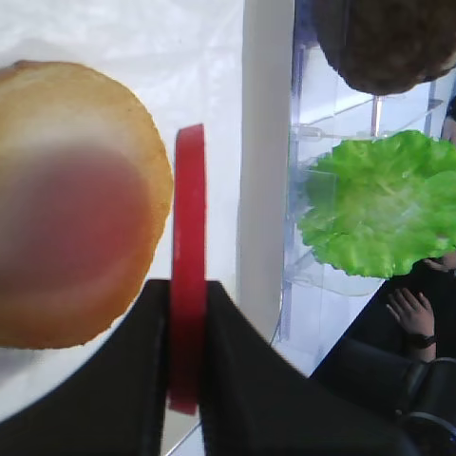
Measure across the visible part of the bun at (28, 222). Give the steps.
Physical span ≈ 8.6 cm
Edge pixels: (25, 346), (33, 62)
Apparent span = √((33 - 25)² + (346 - 62)²) = 284 px
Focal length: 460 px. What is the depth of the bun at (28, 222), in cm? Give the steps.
Distance from the camera = focal length · physical span / apparent span = 460 · 8.6 / 284 = 13.9 cm
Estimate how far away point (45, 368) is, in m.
0.178
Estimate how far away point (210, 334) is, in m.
0.092
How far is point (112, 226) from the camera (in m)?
0.157
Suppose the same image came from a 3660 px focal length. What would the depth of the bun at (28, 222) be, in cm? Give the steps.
Distance from the camera = focal length · physical span / apparent span = 3660 · 8.6 / 284 = 110.8 cm
